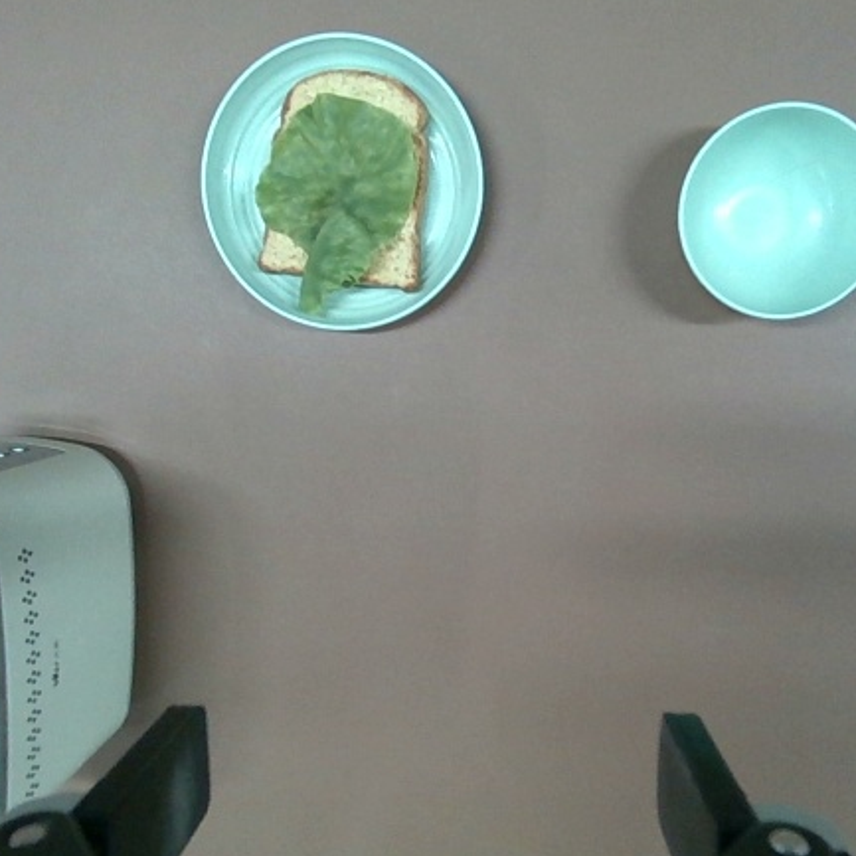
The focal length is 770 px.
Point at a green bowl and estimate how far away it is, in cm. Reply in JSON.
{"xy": [785, 200], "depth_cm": 52.9}
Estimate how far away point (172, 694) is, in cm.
63.1
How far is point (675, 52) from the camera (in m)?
0.53
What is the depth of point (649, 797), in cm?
62.2
